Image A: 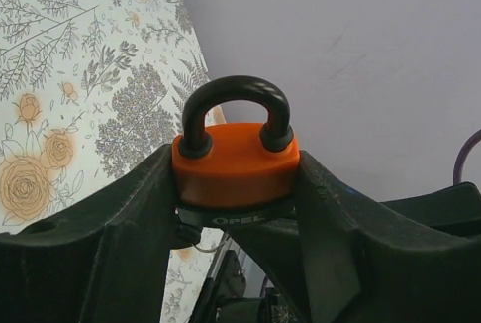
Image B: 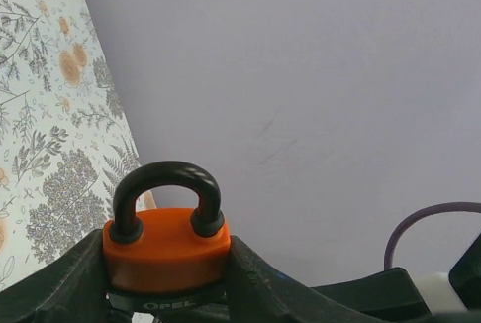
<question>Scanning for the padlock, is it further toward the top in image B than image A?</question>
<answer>No.</answer>
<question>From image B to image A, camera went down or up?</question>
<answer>Down.</answer>
